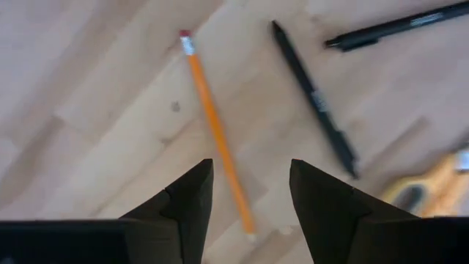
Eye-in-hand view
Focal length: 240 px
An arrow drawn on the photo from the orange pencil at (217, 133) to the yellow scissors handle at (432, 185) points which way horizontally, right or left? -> Right.
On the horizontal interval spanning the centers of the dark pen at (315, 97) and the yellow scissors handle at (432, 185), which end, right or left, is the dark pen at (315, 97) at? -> Left.
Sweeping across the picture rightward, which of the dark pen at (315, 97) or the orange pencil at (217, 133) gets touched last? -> The dark pen.
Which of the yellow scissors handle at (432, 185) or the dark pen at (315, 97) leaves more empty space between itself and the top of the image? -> The yellow scissors handle.
